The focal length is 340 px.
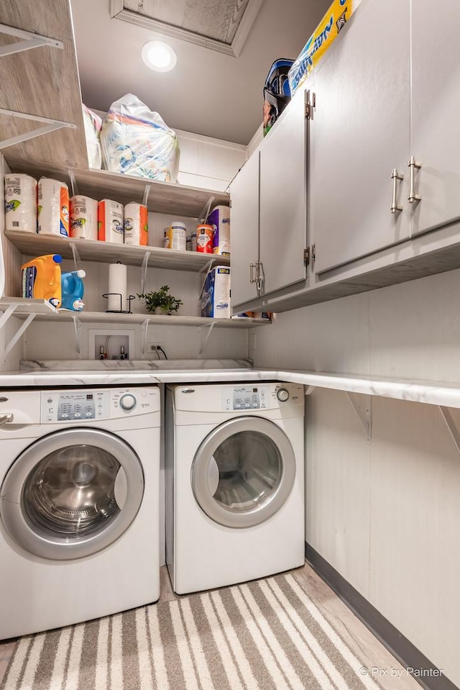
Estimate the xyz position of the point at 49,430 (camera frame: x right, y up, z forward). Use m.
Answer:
(-0.73, -0.35, 1.38)

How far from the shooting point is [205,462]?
1579 mm

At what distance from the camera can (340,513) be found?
158 cm

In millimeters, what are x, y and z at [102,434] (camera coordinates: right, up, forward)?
(-534, -376, 1426)

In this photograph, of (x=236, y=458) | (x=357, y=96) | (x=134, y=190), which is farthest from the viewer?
(x=134, y=190)

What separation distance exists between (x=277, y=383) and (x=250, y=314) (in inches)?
24.3

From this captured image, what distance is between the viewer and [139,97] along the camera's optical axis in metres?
2.21

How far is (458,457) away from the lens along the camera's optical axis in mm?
1045

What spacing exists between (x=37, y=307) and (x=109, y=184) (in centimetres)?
93

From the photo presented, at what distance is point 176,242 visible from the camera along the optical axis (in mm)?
2172

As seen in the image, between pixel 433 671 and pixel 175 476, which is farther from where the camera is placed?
pixel 175 476

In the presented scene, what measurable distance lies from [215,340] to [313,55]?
173 cm

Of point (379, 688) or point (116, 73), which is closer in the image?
point (379, 688)

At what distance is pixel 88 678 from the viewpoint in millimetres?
1183

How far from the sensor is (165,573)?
1747 mm

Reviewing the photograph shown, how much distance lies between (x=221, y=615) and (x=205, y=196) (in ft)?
7.36

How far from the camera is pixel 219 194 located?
7.26ft

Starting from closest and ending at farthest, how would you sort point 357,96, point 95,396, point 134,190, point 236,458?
point 357,96, point 95,396, point 236,458, point 134,190

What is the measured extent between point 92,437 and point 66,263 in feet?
4.28

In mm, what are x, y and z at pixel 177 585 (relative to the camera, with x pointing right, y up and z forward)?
(-239, -1099, 1559)

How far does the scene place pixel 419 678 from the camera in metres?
1.14

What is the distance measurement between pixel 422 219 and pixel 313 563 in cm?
171
